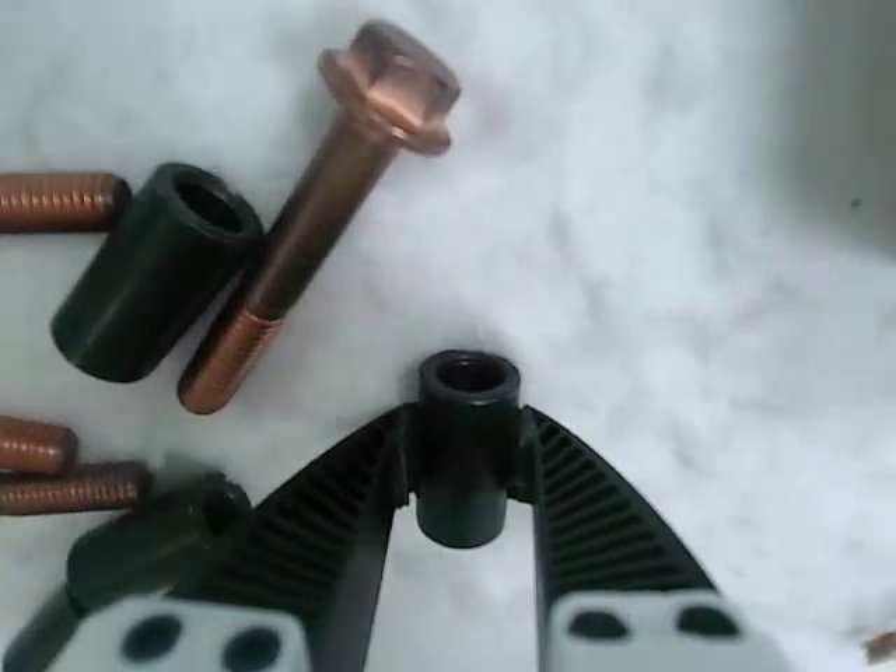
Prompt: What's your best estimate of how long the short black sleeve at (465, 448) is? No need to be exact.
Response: approximately 41 mm

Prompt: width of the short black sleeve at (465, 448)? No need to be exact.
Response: approximately 19 mm

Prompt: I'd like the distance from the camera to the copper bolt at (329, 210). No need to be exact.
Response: approximately 102 mm

